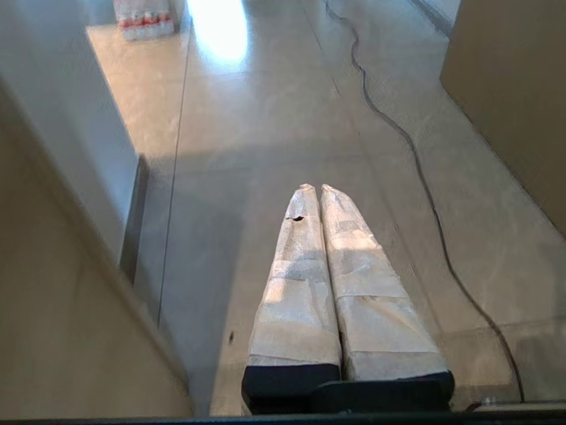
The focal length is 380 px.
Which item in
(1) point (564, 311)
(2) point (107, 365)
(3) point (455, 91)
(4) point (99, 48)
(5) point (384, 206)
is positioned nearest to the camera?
(2) point (107, 365)

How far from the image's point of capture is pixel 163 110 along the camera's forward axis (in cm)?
145.2

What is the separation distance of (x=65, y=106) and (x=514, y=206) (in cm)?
110.8

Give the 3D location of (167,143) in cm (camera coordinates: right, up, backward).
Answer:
(-38.7, 23.2, -130.7)

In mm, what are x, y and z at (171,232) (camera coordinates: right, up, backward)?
(-294, -55, -1026)

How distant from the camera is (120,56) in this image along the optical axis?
1.79 meters

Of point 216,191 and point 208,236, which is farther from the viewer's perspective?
point 216,191

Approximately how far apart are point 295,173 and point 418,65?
859 mm

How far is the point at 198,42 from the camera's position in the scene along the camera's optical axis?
1.86m

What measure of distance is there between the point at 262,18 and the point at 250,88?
71.9cm

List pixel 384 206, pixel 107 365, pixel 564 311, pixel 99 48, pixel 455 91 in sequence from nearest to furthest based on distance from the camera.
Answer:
pixel 107 365 → pixel 564 311 → pixel 384 206 → pixel 455 91 → pixel 99 48

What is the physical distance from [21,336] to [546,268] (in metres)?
1.03

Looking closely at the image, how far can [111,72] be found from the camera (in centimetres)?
168.3

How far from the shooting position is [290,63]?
167.6cm

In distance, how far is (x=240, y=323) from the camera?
840 mm

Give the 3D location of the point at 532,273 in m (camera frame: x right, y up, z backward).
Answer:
(0.590, -0.143, -0.901)

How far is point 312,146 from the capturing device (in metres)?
1.27

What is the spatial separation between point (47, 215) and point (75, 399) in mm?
160

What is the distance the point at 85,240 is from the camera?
396mm

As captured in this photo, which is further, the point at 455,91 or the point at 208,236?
the point at 455,91

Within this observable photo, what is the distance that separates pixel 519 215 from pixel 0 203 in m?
1.12

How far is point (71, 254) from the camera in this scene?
0.36 metres

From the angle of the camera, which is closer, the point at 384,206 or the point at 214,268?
the point at 214,268
